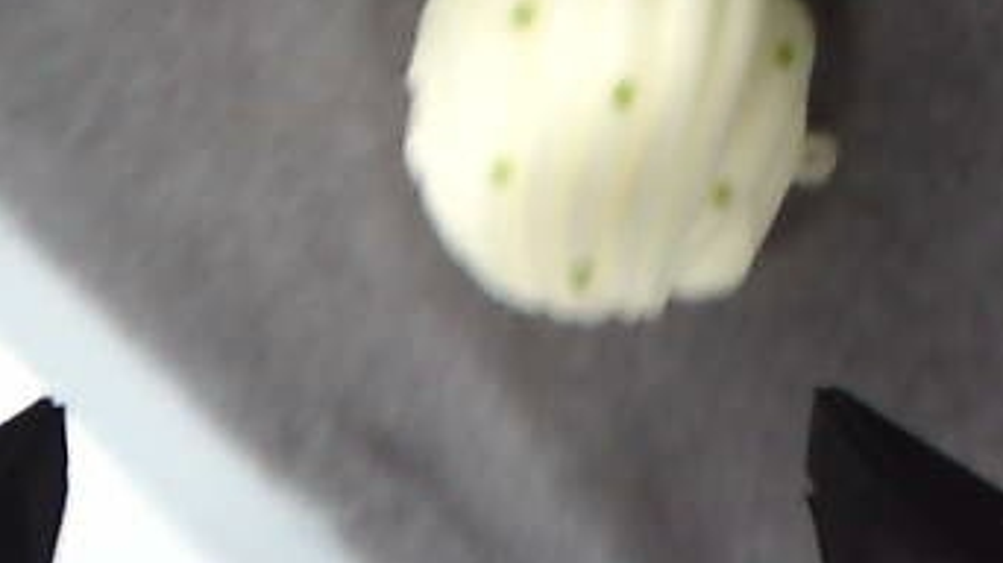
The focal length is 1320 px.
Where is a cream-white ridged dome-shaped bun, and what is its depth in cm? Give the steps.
Location: (611, 54)
Edge pixels: (418, 182), (815, 29)
Size in pixels = √((815 - 418)² + (182 - 29)²) = 425 px
Physical size ≈ 5.7 cm
Depth = focal length · physical size / size in pixels = 1320 · 5.7 / 425 = 17.7 cm
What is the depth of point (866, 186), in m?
0.19
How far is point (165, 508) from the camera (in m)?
0.22
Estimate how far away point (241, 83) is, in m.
0.21
